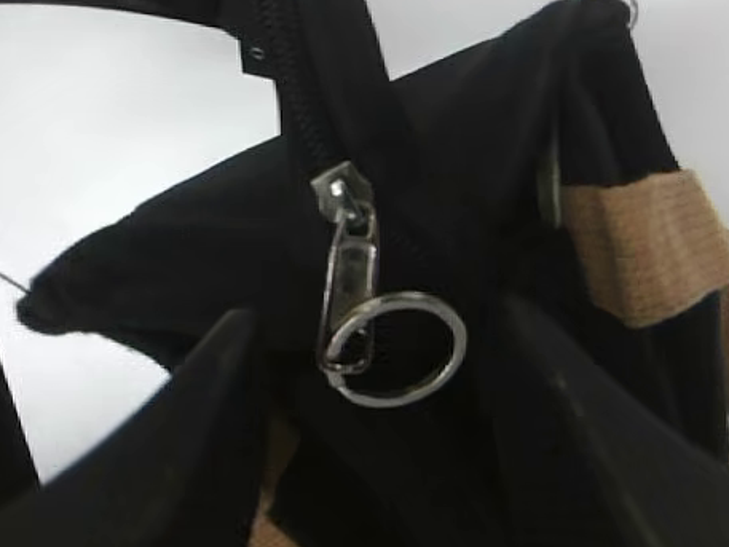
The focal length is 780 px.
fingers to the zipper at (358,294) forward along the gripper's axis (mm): 18
